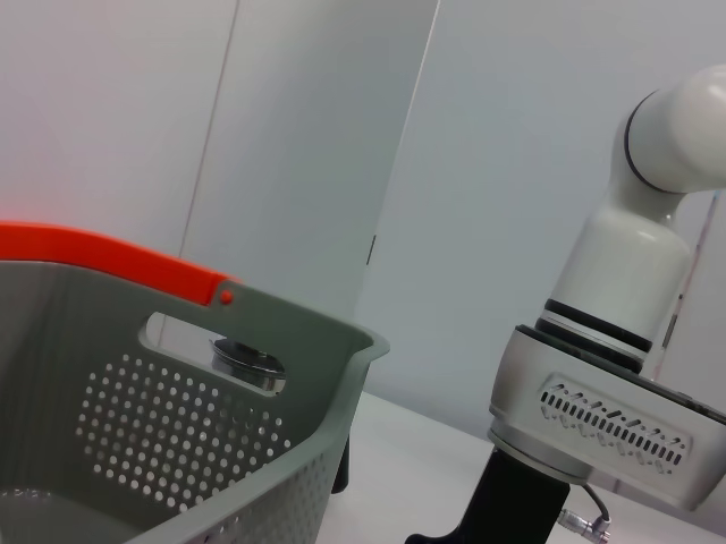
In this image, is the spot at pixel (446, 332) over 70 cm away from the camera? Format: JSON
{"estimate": true}
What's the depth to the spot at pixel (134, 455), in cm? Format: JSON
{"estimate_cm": 46.5}
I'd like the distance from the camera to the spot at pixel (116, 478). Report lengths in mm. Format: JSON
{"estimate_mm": 469}
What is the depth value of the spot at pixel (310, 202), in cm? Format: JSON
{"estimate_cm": 75.4}
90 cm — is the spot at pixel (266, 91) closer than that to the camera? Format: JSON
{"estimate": true}
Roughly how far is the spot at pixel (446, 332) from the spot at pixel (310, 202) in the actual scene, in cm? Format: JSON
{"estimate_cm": 27.7}
